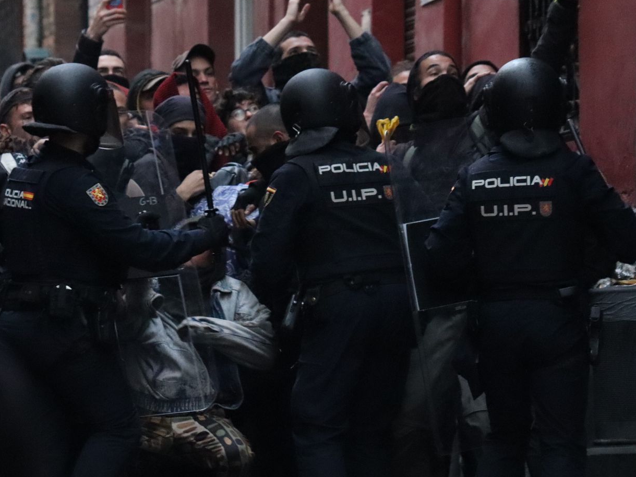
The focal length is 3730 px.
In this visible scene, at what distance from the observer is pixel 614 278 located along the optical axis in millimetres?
14913

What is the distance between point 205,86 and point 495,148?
5.81 m

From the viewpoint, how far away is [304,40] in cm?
1863

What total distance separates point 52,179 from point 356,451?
1794mm

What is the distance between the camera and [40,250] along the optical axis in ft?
44.1

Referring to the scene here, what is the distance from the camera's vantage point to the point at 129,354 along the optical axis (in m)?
14.5

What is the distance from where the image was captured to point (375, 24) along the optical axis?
79.4 ft

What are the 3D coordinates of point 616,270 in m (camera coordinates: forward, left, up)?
(15.06, -1.20, -0.13)

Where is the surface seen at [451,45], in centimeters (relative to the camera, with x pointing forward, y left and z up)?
(2165, -77, 112)

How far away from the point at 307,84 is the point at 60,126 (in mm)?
1233

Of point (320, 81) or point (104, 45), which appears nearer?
point (320, 81)

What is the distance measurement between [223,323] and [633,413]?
5.44ft

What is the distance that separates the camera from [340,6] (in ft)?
59.2

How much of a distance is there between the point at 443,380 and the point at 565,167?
178cm

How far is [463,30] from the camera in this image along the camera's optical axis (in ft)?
70.6

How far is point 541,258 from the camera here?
13.0 m

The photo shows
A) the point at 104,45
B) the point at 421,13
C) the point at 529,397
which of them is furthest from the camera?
the point at 104,45

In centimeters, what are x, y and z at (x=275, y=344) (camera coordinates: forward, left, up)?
(1503, 17, -43)

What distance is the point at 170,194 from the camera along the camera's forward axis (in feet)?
49.3

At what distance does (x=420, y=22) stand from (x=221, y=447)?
28.2ft

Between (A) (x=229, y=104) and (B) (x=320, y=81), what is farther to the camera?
(A) (x=229, y=104)

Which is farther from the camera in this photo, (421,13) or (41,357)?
(421,13)

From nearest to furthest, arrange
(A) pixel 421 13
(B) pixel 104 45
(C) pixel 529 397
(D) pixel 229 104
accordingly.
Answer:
(C) pixel 529 397, (D) pixel 229 104, (A) pixel 421 13, (B) pixel 104 45
